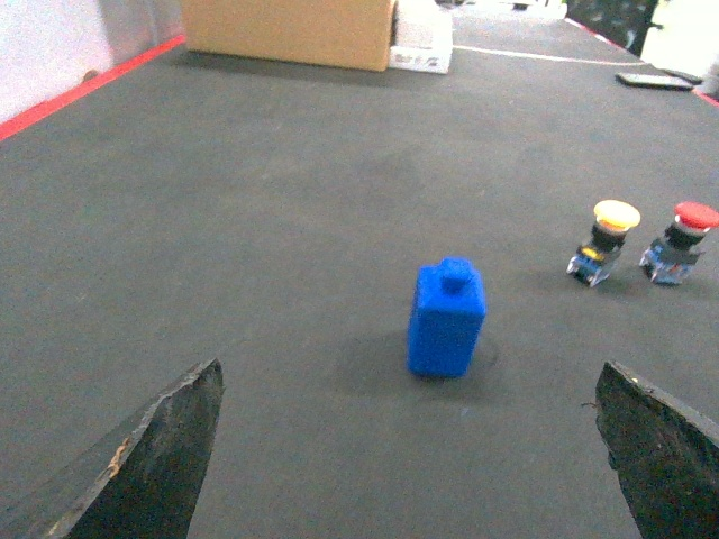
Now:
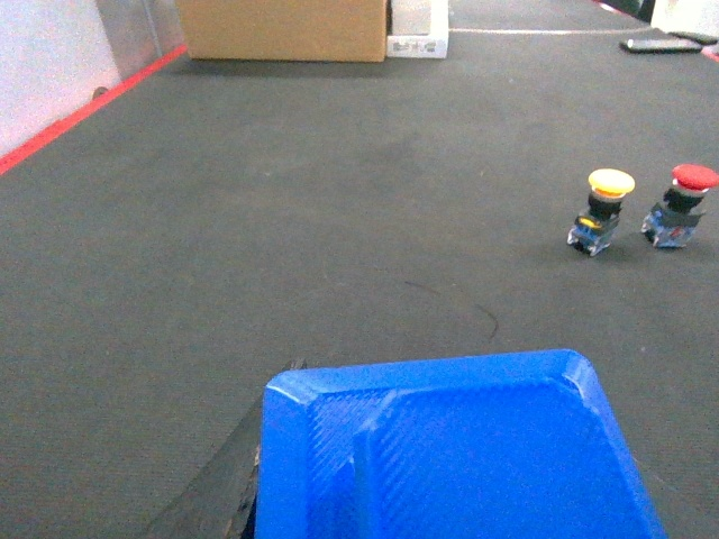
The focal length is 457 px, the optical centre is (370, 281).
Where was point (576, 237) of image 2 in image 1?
[577, 266]
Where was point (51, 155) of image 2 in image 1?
[34, 137]
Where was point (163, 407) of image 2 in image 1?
hidden
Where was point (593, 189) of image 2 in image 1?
[598, 220]
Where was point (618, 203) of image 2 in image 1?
[622, 236]
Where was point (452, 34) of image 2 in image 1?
[455, 50]
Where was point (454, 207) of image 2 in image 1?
[454, 225]
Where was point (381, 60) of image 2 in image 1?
[383, 69]
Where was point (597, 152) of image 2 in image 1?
[595, 181]
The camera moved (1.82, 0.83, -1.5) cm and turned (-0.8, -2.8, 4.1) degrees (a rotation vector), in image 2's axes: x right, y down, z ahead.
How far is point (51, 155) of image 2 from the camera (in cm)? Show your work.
Same point in image 1: (34, 137)
Lens distortion: small
Corrected for the turn = (34, 137) rotated by (0.8, 2.8, -4.1) degrees = (57, 158)
Disparity in x = 57 - 51 = 6 px, too small to triangulate
Estimated depth ~ 66.9 cm
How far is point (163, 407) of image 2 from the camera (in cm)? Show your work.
Same point in image 1: hidden, so can't triangulate
Estimated depth ~ 32.9 cm
